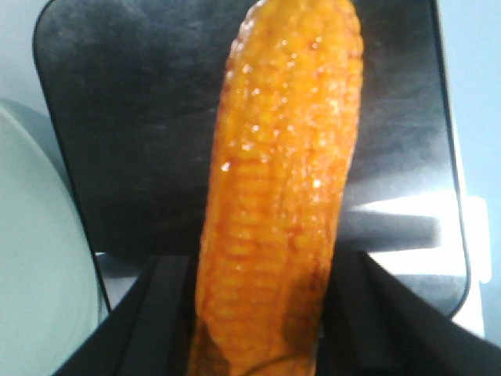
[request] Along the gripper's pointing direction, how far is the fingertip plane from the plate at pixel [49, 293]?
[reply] roughly 6.3 centimetres
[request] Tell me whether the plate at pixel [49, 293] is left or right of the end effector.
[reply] left
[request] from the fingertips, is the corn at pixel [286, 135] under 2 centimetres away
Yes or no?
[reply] no
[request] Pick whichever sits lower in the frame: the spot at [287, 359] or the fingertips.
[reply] the spot at [287, 359]
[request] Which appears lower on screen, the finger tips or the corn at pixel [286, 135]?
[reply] the finger tips
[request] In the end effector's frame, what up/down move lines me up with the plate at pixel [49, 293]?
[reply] 5.1 centimetres down
